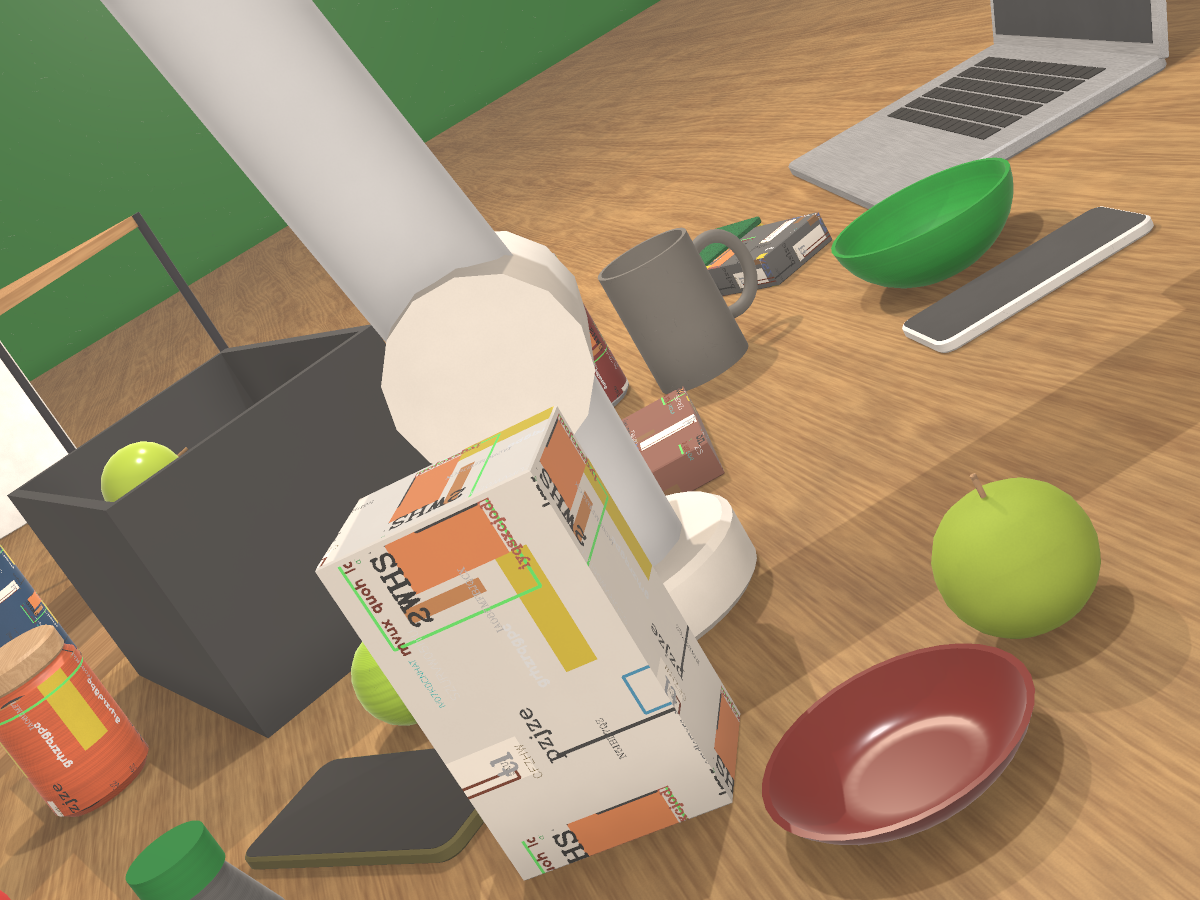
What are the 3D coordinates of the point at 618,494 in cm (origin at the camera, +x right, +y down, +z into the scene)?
(0.9, 2.2, 76.9)

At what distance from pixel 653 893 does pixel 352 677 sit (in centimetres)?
29.0

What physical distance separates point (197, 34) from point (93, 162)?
11.239 feet

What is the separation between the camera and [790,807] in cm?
57.5

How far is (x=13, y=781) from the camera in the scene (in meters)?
1.14

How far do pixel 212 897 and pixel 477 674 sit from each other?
14.1cm

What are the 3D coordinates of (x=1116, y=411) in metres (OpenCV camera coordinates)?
(0.247, -0.018, 0.749)

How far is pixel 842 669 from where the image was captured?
671mm

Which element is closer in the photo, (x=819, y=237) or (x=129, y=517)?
(x=129, y=517)

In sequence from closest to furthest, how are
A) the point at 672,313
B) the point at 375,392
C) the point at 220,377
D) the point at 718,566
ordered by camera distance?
the point at 718,566 → the point at 375,392 → the point at 672,313 → the point at 220,377

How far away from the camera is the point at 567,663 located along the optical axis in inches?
23.94

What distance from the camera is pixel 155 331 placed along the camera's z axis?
11.249ft

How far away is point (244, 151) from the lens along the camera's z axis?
2.335ft

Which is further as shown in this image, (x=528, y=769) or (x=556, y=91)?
(x=556, y=91)

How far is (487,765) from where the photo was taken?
24.91 inches

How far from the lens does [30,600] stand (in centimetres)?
125.6

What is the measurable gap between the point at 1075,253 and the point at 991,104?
434 mm
